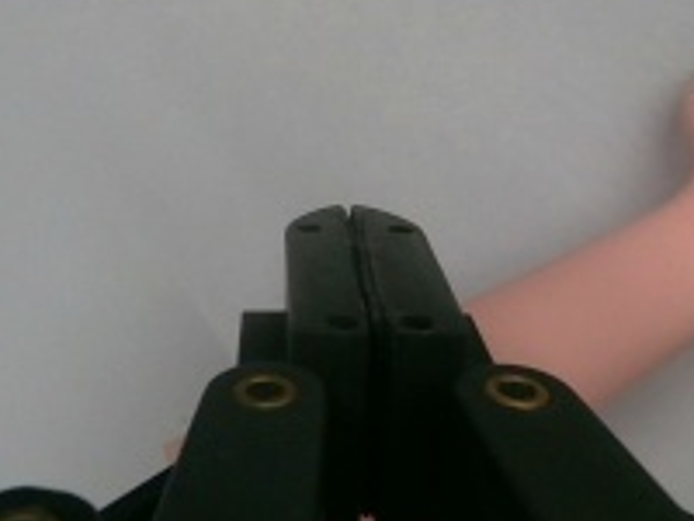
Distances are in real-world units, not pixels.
What is the direct line distance between the spot at column 480, row 64 and the spot at column 373, row 98? Reply in plain English.
The spot at column 480, row 64 and the spot at column 373, row 98 are 2.6 cm apart.
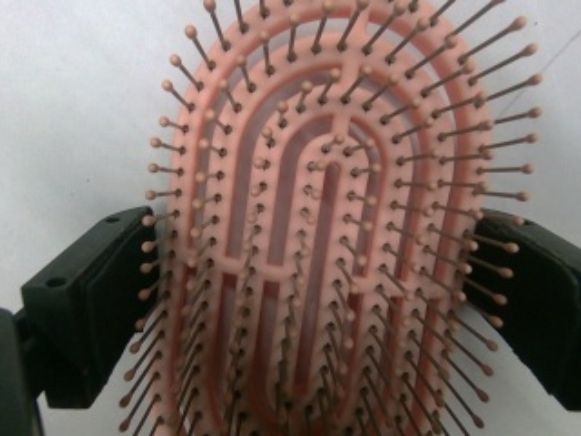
What is the direct line distance between the spot at column 511, row 329 and the spot at column 126, row 129? Reply in plain English.
The spot at column 511, row 329 and the spot at column 126, row 129 are 9.5 cm apart.
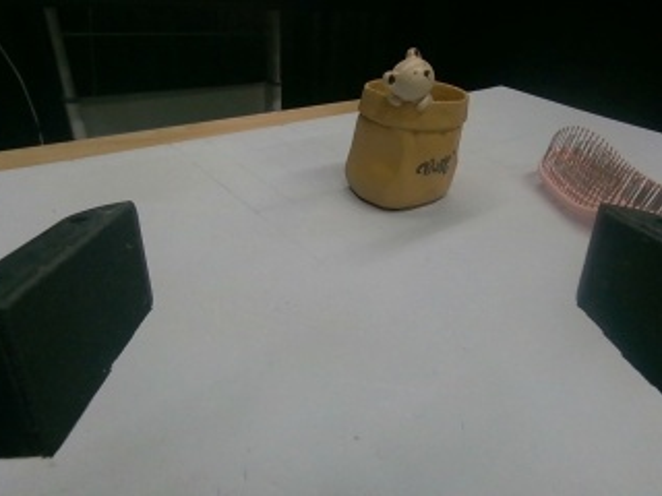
What is the direct line distance between the spot at column 34, row 178 and the spot at column 528, row 141? Reply in plain English.
The spot at column 34, row 178 and the spot at column 528, row 141 are 46.4 cm apart.
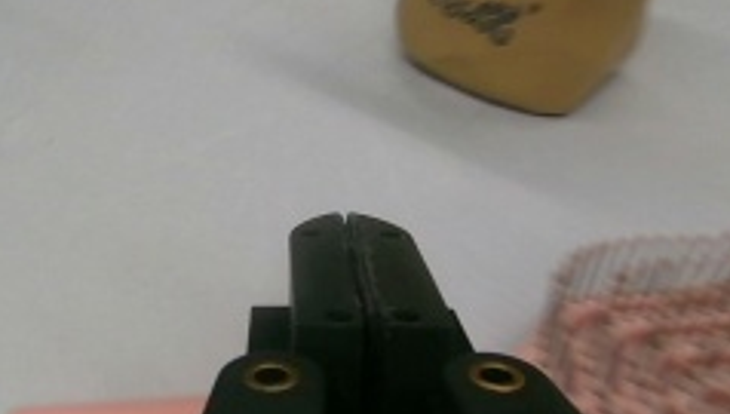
What is the direct line distance between the spot at column 486, row 7 and the spot at column 706, row 302? Reply in plain English.
The spot at column 486, row 7 and the spot at column 706, row 302 are 10.8 cm apart.
